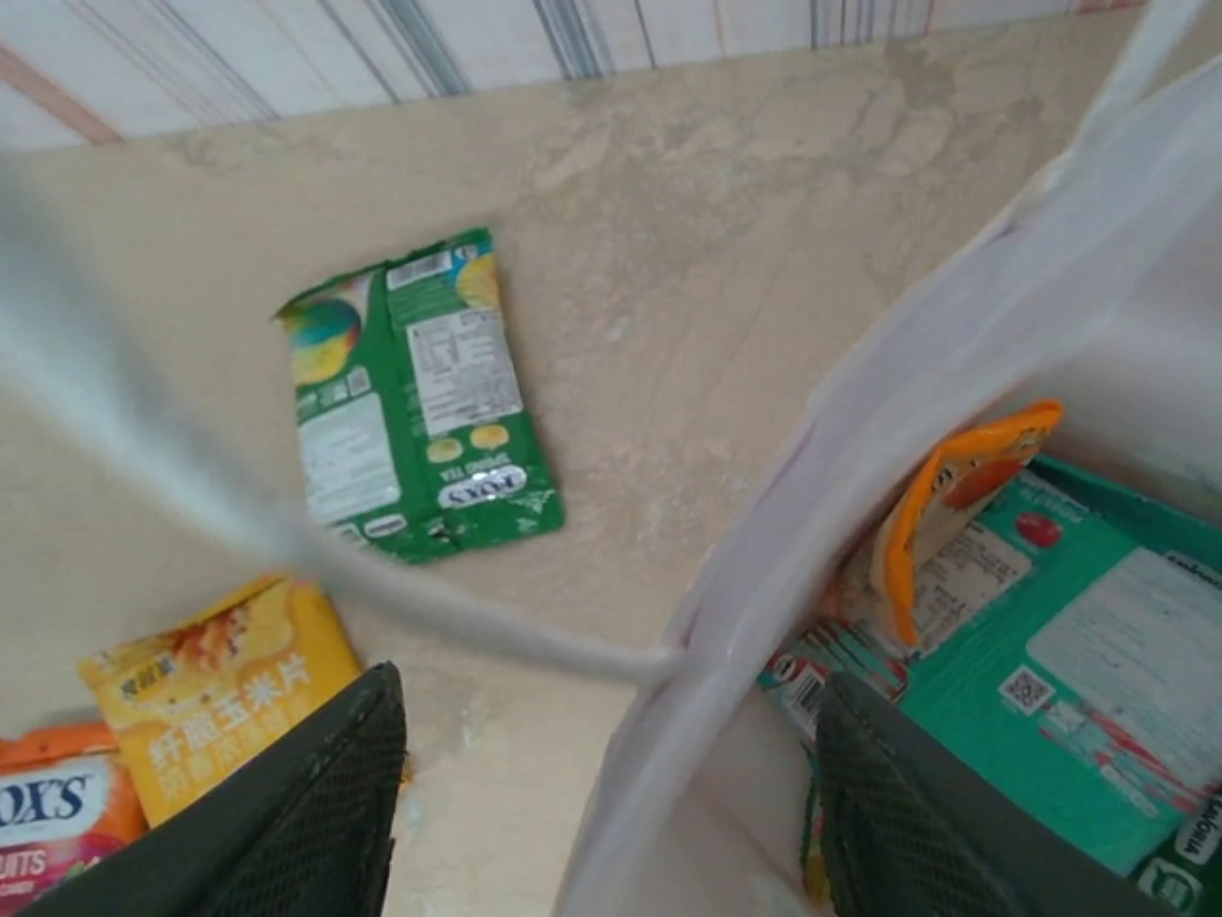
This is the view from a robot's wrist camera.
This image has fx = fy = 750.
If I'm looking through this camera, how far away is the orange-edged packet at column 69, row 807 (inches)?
15.1

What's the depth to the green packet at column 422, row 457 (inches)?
14.6

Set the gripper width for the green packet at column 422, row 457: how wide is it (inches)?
4.8

